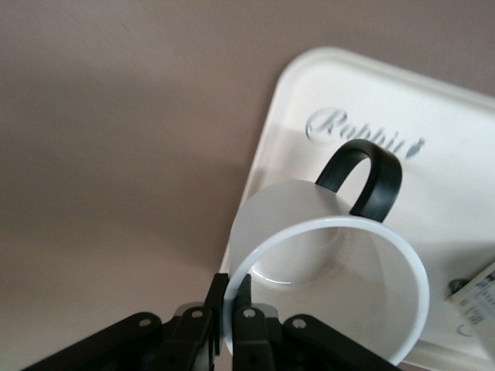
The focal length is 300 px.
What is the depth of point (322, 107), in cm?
21.4
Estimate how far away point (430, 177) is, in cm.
22.6
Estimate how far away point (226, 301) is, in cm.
13.5
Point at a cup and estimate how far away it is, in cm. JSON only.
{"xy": [322, 258], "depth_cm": 20.2}
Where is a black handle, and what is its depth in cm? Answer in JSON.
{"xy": [375, 201], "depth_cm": 12.0}
